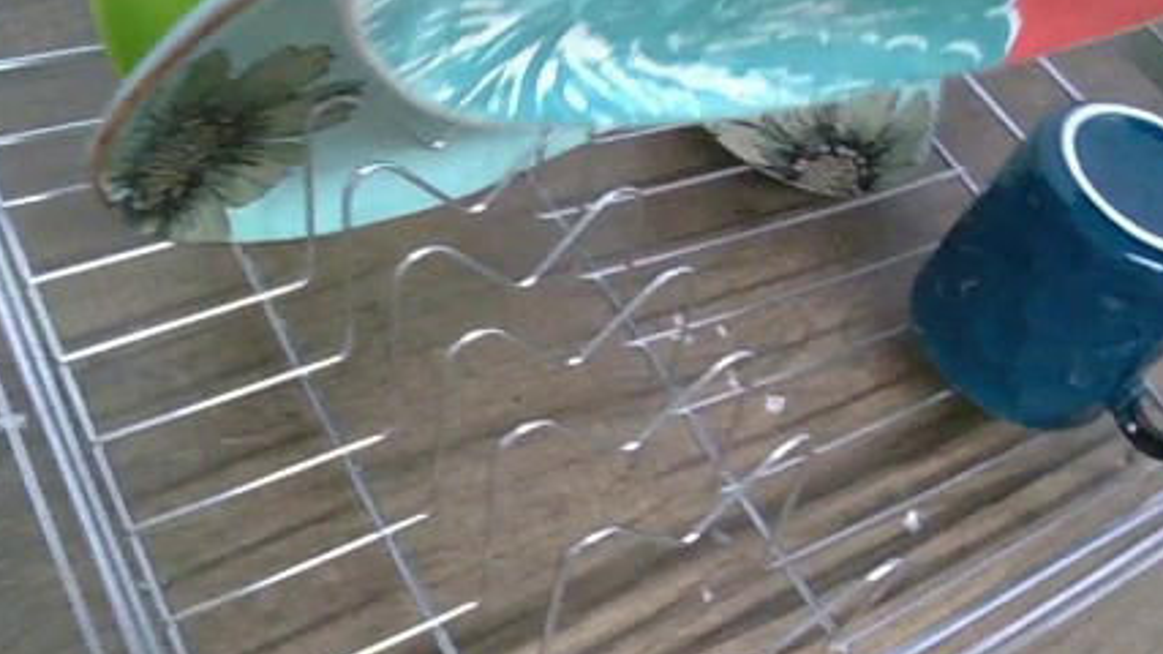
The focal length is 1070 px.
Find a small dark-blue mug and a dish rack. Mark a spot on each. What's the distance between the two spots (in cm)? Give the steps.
Small dark-blue mug: pixel (1115, 230), depth ≈ 33.3 cm
Dish rack: pixel (516, 530), depth ≈ 34.9 cm
Offset across the image ≈ 21.2 cm
Depth offset = 34.9 - 33.3 = 1.6 cm
Distance = sqrt(offset across the image^2 + depth offset^2) = sqrt(21.2^2 + 1.6^2) = 21.3 cm
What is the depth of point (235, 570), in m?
0.318
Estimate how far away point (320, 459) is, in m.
0.321
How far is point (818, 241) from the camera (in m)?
0.456
